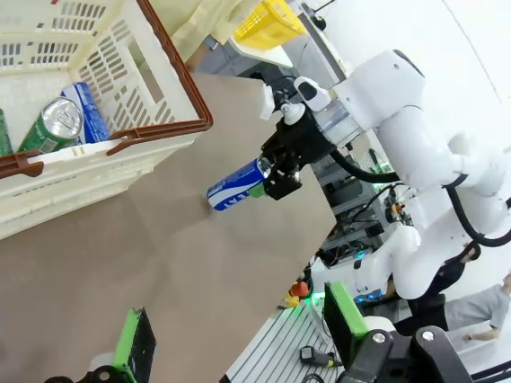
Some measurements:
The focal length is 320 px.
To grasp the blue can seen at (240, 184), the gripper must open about 5 cm.
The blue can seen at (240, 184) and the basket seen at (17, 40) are 42 cm apart.
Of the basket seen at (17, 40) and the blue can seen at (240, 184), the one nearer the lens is the basket.
